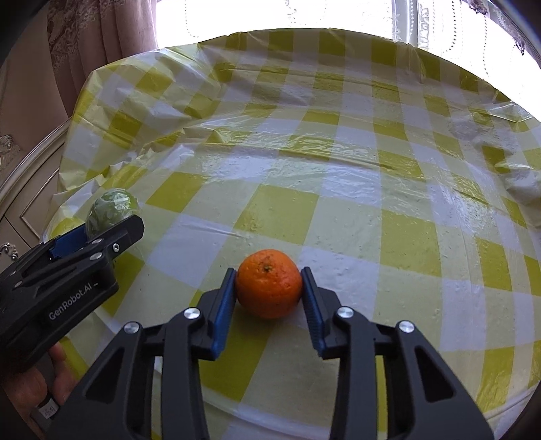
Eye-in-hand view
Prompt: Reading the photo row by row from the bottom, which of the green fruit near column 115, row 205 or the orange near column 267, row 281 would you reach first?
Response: The orange.

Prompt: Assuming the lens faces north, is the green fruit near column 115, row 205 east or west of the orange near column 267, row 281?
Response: West.

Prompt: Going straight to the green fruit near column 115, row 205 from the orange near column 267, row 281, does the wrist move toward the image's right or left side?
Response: Left.

